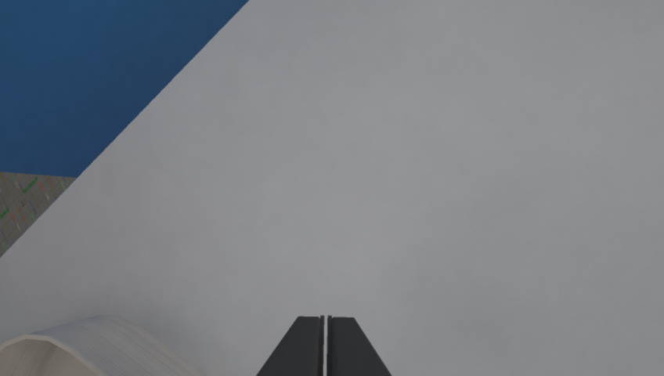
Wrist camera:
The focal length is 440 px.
Pick the farther one: point (308, 199) or point (73, 27).
=> Point (73, 27) is further.
Compute the depth of point (376, 308) in camera coordinates. No need to be exact.
=> It's about 205 millimeters away.
I need to know if point (55, 131) is closer than 1000 millimeters to the camera. Answer yes or no.
=> yes
Check: point (563, 342) nearer than 310 millimeters to camera? Answer yes or no.
=> yes
How much distance separates the camera from point (405, 236)? No need to be exact.
=> The camera is 202 millimeters from point (405, 236).
